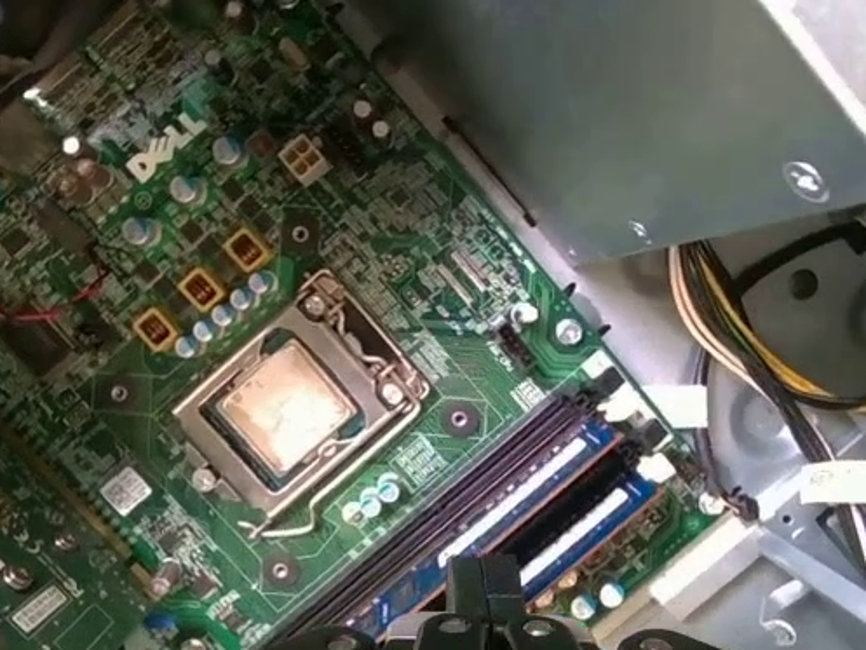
Tell me the width of the processor socket at pixel (297, 410) in the real world. No need to be exact. 67 mm
